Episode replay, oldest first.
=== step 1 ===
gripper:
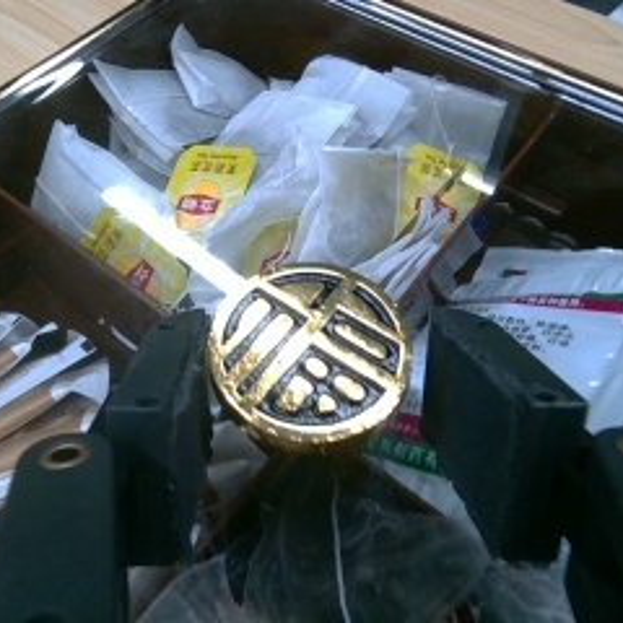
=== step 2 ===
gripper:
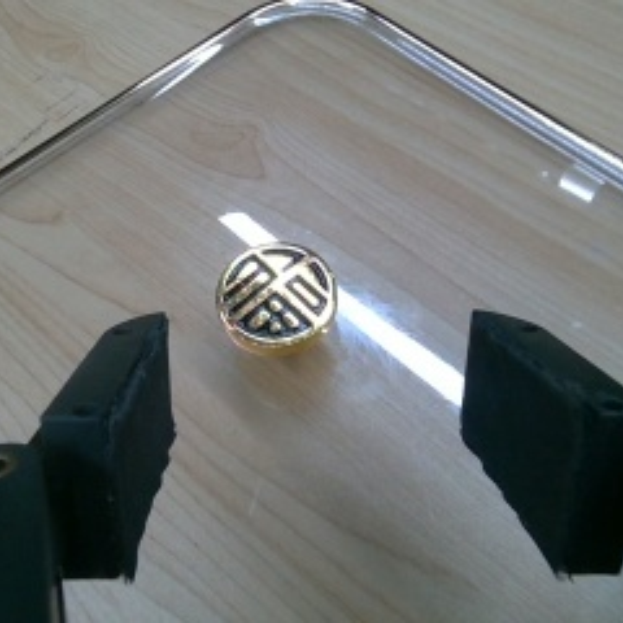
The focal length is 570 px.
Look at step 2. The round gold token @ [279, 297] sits 15 cm from the camera.
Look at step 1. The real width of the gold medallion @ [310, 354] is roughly 3 cm.
